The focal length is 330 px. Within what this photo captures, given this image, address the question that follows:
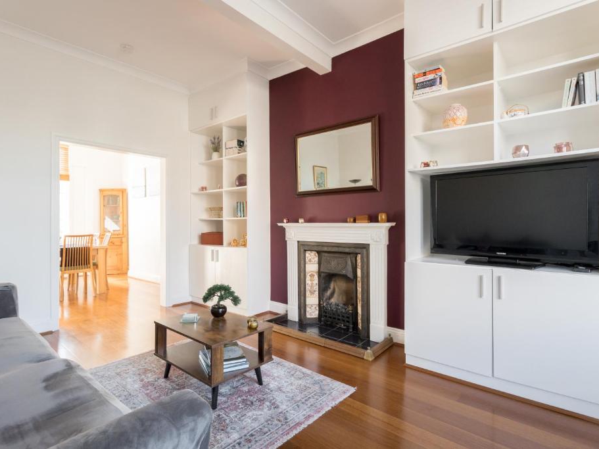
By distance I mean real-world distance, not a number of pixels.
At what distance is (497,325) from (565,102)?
150cm

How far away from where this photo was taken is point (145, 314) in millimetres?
4053

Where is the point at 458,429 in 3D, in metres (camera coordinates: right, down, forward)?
(0.89, 1.15, 1.87)

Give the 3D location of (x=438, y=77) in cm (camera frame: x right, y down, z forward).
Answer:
(108, -114, 259)

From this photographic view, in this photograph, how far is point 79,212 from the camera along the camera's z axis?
7.44m

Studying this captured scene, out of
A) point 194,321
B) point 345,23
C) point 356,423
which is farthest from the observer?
point 345,23

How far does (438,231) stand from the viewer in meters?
2.70

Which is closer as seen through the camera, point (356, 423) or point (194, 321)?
point (356, 423)

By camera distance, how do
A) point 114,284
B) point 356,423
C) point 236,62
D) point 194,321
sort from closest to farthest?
point 356,423
point 194,321
point 236,62
point 114,284

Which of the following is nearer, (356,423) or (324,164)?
(356,423)

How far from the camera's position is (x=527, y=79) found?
7.42 ft

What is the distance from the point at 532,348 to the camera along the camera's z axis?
7.02 ft

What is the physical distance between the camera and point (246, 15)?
2.64m

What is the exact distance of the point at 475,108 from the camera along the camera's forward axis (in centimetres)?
278

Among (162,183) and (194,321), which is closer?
(194,321)

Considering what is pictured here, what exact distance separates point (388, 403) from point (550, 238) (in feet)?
4.91

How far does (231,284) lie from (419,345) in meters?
2.36

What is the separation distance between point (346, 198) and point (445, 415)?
214 cm

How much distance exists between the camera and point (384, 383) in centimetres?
239

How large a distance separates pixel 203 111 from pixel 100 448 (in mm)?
4347

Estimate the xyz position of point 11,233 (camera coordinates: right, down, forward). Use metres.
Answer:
(-2.83, 0.08, 3.20)

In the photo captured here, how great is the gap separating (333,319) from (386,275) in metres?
0.78

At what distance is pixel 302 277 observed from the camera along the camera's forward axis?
373cm
